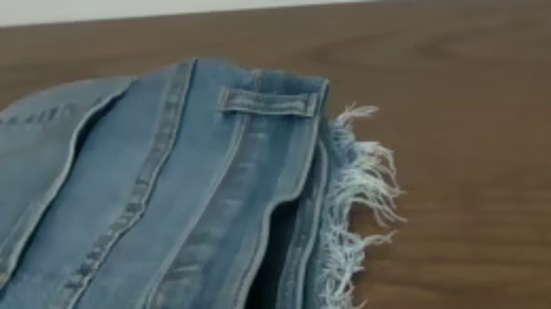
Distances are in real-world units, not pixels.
dist pixel [390, 286] to pixel [414, 219] - 4.9 cm.
measured depth of pixel [414, 219] - 36.0 cm.
closer: pixel [390, 286] or pixel [503, 83] - Pixel [390, 286].
pixel [30, 248] z-depth - 30.5 cm.
